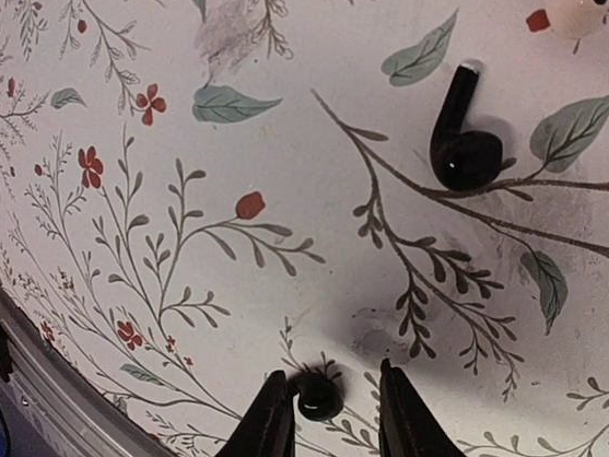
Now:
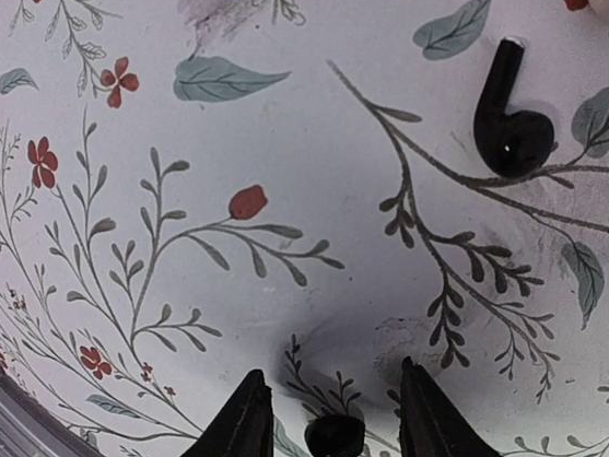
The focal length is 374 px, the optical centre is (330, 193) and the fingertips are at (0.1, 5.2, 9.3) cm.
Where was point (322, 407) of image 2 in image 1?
[309, 382]
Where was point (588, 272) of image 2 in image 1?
[550, 281]
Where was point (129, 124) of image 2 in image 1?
[159, 138]
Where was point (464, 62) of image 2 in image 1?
[426, 87]
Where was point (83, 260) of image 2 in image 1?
[122, 248]
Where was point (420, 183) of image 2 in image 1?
[387, 193]
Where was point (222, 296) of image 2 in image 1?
[230, 282]
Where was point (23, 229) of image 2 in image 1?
[74, 221]
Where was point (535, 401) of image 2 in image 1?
[501, 399]
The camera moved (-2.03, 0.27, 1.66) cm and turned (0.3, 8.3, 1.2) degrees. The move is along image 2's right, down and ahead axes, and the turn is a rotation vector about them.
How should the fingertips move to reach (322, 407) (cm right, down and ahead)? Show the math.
Match in image 1: (309, 382)
Lens distortion: large, but it has little effect on this depth
Corrected for the turn = (309, 382) rotated by (-0.3, -8.3, -1.2) degrees = (258, 389)
Disparity in x = 258 − 322 = -64 px
Pixels from centre = 258 − 330 = -72 px
Depth = (focal length × move right − pixels from centre × move ahead) ÷ disparity = (374 × (-2.03) − (-72) × 1.66) ÷ (-64) = (-759.22 − (-119.52)) ÷ (-64) = -639.7 ÷ (-64) = 10.0 cm
Right of the camera ≈ -0.3 cm
Down from the camera ≈ 6.5 cm
From the fingertips = (right, down, depth) − fingertips = (-0.3, 6.5, 10.0) − (0.1, 5.2, 9.3) = (-0.4, 1.3, 0.7) cm
Between the fingers? maybe
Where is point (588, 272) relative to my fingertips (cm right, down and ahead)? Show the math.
Match in image 1: (550, 281)
Lens distortion: too large to triangulate
Depth by eye ≈ 8.1 cm
Right of the camera ≈ 6.9 cm
Down from the camera ≈ 2.1 cm
From the fingertips = (right, down, depth) − fingertips = (6.9, 2.1, 8.1) − (0.1, 5.2, 9.3) = (6.8, -3.1, -1.2) cm
Between the fingers? no
